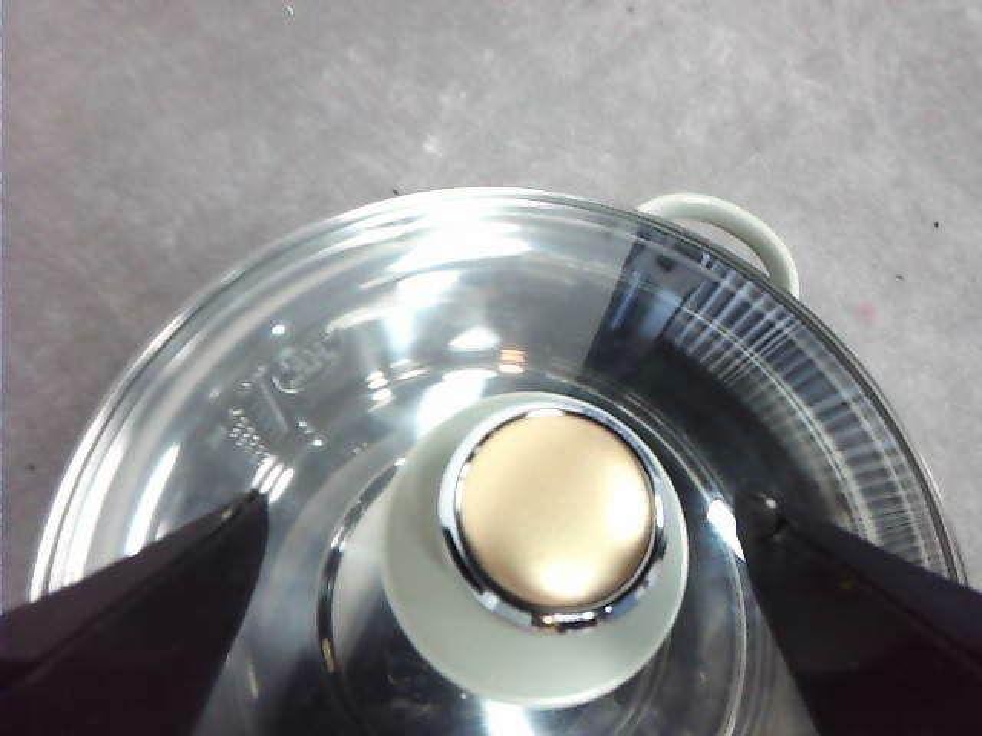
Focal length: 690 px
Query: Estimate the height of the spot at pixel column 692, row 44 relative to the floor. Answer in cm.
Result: 0.0
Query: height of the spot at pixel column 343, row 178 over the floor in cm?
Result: 0.0
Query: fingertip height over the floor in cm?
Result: 19.7
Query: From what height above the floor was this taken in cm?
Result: 32.8
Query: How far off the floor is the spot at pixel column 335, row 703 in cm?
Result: 2.4
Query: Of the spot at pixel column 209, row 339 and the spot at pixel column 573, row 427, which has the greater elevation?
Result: spot at pixel column 573, row 427
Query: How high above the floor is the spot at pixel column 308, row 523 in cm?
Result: 4.9
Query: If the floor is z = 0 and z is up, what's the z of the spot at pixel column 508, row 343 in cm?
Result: 8.8
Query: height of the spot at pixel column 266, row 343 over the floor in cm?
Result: 12.7
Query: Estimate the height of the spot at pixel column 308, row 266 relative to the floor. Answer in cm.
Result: 13.6
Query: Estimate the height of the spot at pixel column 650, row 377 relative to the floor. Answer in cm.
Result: 8.3
